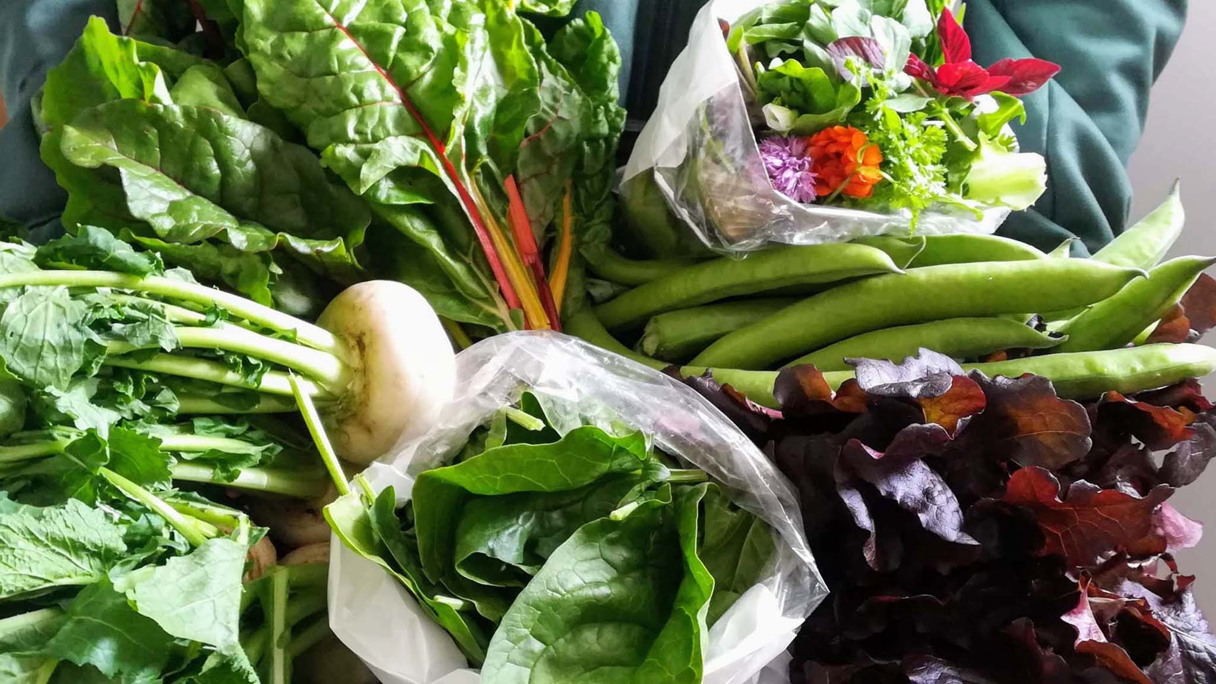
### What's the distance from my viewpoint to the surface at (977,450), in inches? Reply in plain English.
From where the picture was taken, the surface at (977,450) is about 13.7 inches away.

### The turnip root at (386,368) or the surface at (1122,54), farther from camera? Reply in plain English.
Between the turnip root at (386,368) and the surface at (1122,54), the one lying at greater depth is the surface at (1122,54).

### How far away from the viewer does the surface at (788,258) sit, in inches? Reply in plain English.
In camera coordinates, the surface at (788,258) has a depth of 16.1 inches.

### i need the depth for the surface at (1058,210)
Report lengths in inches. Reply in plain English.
Relative to the camera, the surface at (1058,210) sits at a depth of 18.5 inches.

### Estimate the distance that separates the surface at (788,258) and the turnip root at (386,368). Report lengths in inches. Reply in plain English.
Taking depth into account, the surface at (788,258) and the turnip root at (386,368) are 6.7 inches apart.

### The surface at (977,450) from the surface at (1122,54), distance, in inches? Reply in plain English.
distance from the surface at (977,450) to the surface at (1122,54) is roughly 10.2 inches

